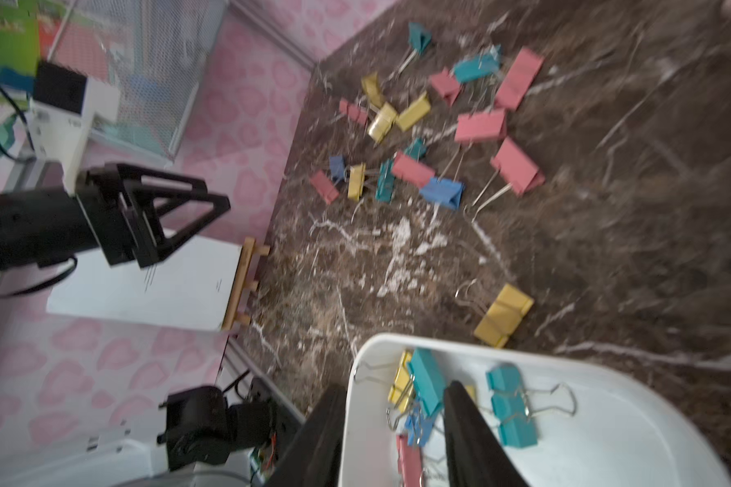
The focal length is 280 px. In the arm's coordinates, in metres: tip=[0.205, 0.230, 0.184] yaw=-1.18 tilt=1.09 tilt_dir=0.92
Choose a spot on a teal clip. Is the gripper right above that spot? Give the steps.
Teal clip: pixel (423, 368)
Spot straight below the gripper: (549, 384)
Offset right in the image ≈ -0.095 m
Offset up in the image ≈ 0.010 m
Image right, in the arm's axes = (cos(yaw), sin(yaw)) = (cos(-1.18), sin(-1.18)) = (0.381, -0.925)
Image up, in the arm's axes = (-sin(yaw), cos(yaw)) = (0.925, 0.381)
Move = offset right × image right + offset up × image up = -0.095 × (0.381, -0.925) + 0.010 × (0.925, 0.381) = (-0.027, 0.092) m
Goal = tip + move = (0.205, 0.230) + (-0.027, 0.092) = (0.178, 0.322) m
Distance to move = √((-0.027)² + 0.092²) = 0.096 m
Lined up (within 0.02 m)? 0.096 ≥ 0.02, so no
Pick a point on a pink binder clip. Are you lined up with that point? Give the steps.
Pink binder clip: pixel (527, 63)
Spot straight below the gripper: (549, 384)
Offset right in the image ≈ 0.041 m, ignoring height (the point only appears left of the landing spot because of the viewpoint)
Offset up in the image ≈ 0.281 m
Image right, in the arm's axes = (cos(yaw), sin(yaw)) = (cos(-1.18), sin(-1.18)) = (0.381, -0.925)
Image up, in the arm's axes = (-sin(yaw), cos(yaw)) = (0.925, 0.381)
Move = offset right × image right + offset up × image up = 0.041 × (0.381, -0.925) + 0.281 × (0.925, 0.381) = (0.276, 0.069) m
Goal = tip + move = (0.205, 0.230) + (0.276, 0.069) = (0.481, 0.299) m
Distance to move = √(0.276² + 0.069²) = 0.284 m
Lined up (within 0.02 m)? 0.284 ≥ 0.02, so no
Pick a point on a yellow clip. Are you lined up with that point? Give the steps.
Yellow clip: pixel (418, 109)
Spot straight below the gripper: (549, 384)
Offset right in the image ≈ -0.100 m
Offset up in the image ≈ 0.325 m
Image right, in the arm's axes = (cos(yaw), sin(yaw)) = (cos(-1.18), sin(-1.18)) = (0.381, -0.925)
Image up, in the arm's axes = (-sin(yaw), cos(yaw)) = (0.925, 0.381)
Move = offset right × image right + offset up × image up = -0.100 × (0.381, -0.925) + 0.325 × (0.925, 0.381) = (0.263, 0.216) m
Goal = tip + move = (0.205, 0.230) + (0.263, 0.216) = (0.468, 0.446) m
Distance to move = √(0.263² + 0.216²) = 0.340 m
Lined up (within 0.02 m)? 0.340 ≥ 0.02, so no
